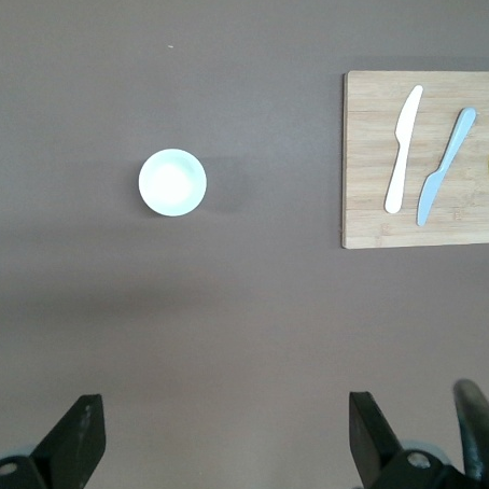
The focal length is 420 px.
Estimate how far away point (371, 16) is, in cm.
54.7
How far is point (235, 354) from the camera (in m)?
0.61
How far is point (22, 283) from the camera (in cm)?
55.5
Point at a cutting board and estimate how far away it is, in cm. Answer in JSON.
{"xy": [474, 210], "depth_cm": 59.9}
